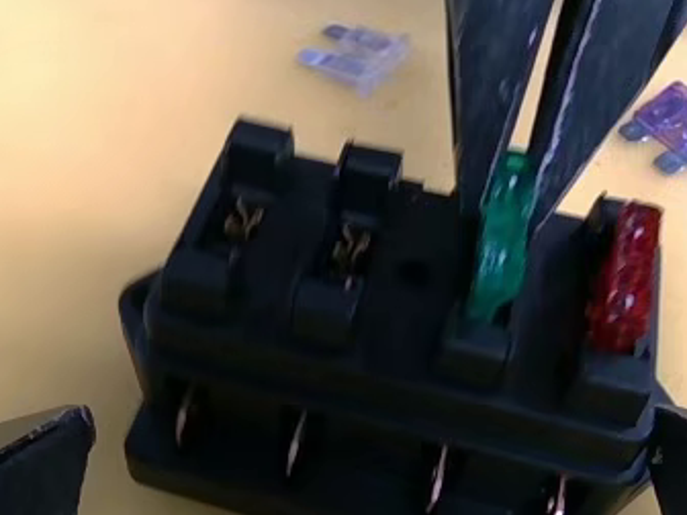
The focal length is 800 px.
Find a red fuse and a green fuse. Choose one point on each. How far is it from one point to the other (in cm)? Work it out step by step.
Red fuse: at (622, 283), depth ≈ 9.2 cm
Green fuse: at (501, 250), depth ≈ 9.2 cm
Offset in the image plane ≈ 1.5 cm
Depth offset = 9.2 - 9.2 = 0.0 cm
Total distance = √(offset in the image plane² + depth offset²) = √(1.5² + 0.0²) = 1.5 cm
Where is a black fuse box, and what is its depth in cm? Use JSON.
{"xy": [381, 403], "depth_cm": 9.8}
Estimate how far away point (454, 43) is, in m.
0.09
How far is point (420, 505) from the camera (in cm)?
10.9
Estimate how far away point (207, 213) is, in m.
0.10
